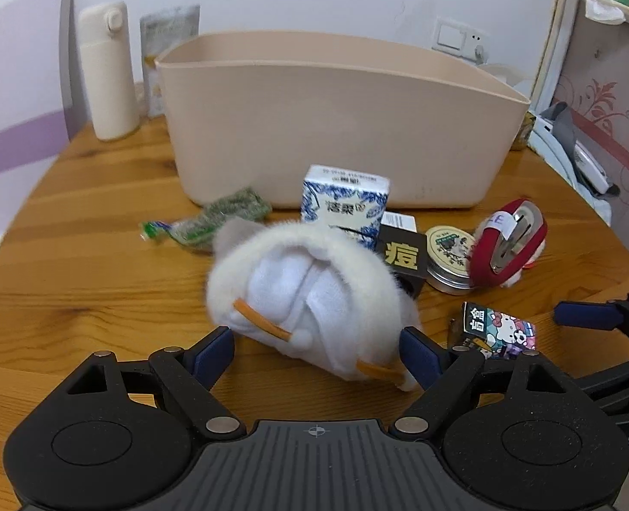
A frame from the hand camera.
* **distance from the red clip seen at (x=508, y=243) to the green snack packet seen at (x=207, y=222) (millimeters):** 203
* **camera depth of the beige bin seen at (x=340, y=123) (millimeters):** 190
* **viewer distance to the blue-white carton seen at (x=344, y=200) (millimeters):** 177
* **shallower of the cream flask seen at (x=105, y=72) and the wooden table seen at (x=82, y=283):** wooden table
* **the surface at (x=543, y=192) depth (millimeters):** 344
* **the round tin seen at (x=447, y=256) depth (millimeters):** 204
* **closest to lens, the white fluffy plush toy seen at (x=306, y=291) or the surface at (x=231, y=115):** white fluffy plush toy seen at (x=306, y=291)
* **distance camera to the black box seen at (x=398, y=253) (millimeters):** 186
